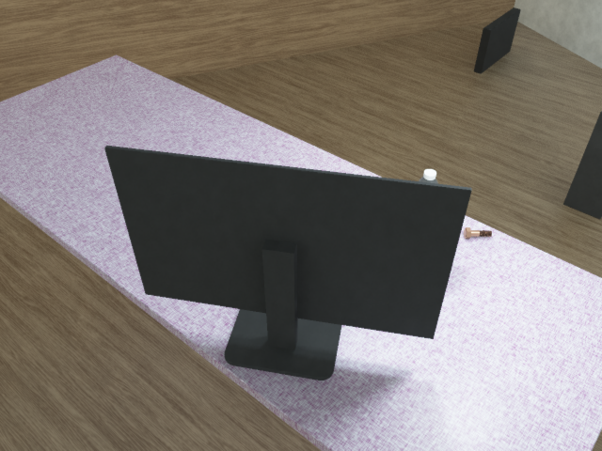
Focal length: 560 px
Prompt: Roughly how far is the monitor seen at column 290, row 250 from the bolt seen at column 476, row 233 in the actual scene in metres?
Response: The estimated distance from the bolt seen at column 476, row 233 to the monitor seen at column 290, row 250 is 0.61 m.

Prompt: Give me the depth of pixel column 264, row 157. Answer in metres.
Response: Pixel column 264, row 157 is at a depth of 1.63 m.

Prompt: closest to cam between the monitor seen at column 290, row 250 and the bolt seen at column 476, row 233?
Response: The nearer to the camera, of the monitor seen at column 290, row 250 and the bolt seen at column 476, row 233, is the monitor.

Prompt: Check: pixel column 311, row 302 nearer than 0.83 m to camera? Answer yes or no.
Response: no

